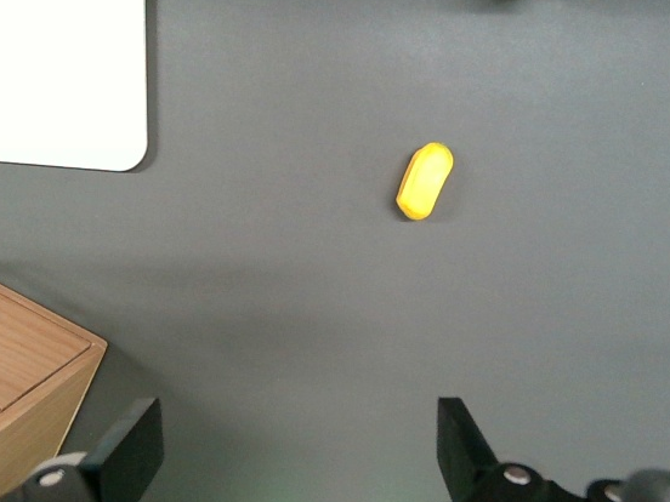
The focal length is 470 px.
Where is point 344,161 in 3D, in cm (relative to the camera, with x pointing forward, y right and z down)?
(51.3, 1.0, -9.8)

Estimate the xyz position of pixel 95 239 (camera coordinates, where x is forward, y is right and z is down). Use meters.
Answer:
(0.543, -0.283, -0.014)

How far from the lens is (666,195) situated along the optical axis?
0.51 meters

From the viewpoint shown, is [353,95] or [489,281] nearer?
[353,95]

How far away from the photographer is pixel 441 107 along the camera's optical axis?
1.628ft

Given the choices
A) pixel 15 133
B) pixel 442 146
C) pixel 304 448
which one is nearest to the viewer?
pixel 442 146

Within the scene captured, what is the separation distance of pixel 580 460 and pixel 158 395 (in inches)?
21.12

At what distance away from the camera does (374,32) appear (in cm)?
48.1

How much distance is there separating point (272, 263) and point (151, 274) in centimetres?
14.7

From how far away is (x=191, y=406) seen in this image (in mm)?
591

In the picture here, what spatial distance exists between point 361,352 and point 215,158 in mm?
283

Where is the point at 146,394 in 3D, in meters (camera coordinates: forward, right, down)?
(0.588, -0.240, 0.183)

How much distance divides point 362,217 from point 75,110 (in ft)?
1.12

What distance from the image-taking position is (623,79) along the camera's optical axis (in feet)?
1.59

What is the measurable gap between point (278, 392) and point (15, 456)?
0.28 m

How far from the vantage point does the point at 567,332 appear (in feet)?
1.80

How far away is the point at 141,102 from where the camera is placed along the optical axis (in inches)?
19.88

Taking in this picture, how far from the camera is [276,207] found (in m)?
0.53

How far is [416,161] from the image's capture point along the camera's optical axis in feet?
1.60

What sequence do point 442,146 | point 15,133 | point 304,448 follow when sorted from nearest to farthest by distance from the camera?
1. point 442,146
2. point 15,133
3. point 304,448

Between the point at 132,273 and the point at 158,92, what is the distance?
0.693 feet

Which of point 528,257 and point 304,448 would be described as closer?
point 528,257

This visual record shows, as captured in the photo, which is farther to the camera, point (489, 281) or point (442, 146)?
point (489, 281)
